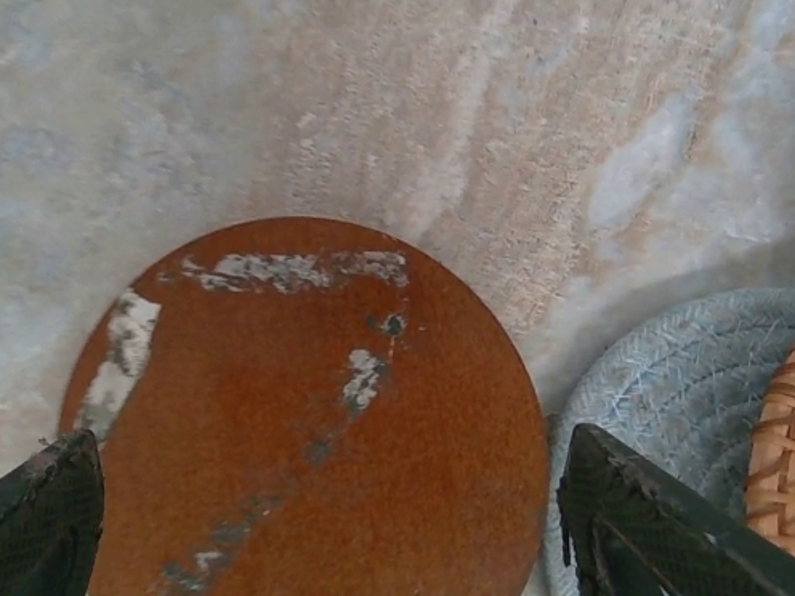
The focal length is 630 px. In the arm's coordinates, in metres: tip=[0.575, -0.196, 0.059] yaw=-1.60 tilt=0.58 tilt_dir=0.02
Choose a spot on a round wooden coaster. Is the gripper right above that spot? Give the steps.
Round wooden coaster: pixel (322, 457)
Spot straight below the gripper: (337, 415)
Error right in the picture ≈ -0.004 m
Error up in the picture ≈ -0.009 m
Picture right, in the arm's axes = (cos(yaw), sin(yaw)) = (cos(-1.60), sin(-1.60)) = (-0.029, -1.000)
Picture up, in the arm's axes = (-sin(yaw), cos(yaw)) = (1.000, -0.029)
Move = error right * picture right + error up * picture up = -0.004 * (-0.029, -1.000) + (-0.009) * (1.000, -0.029) = (-0.009, 0.004) m
Target = tip + move = (0.575, -0.196) + (-0.009, 0.004) = (0.566, -0.192) m
Length of the move = sqrt((-0.009)^2 + 0.004^2) = 0.010 m
Lined up (within 0.02 m)? 0.010 < 0.02, so yes
